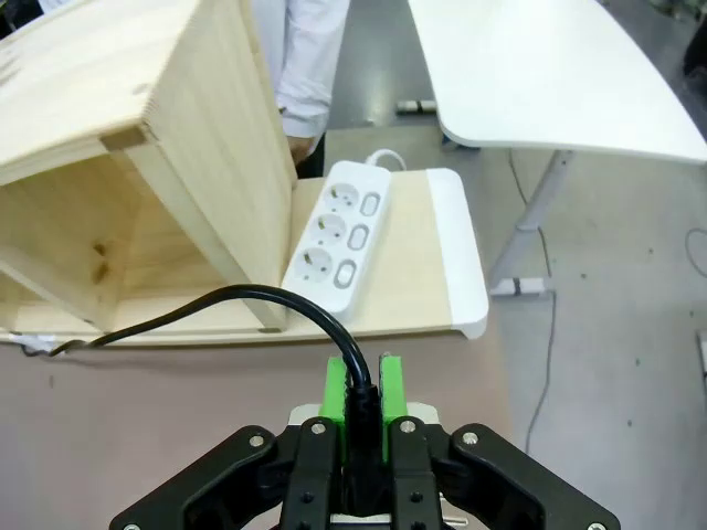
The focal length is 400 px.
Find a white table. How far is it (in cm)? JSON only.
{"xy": [554, 65], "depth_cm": 67.9}
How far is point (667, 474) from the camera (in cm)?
103.7
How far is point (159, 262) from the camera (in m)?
0.420
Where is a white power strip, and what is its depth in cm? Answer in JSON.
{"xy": [338, 234], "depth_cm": 40.2}
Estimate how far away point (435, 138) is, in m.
1.780
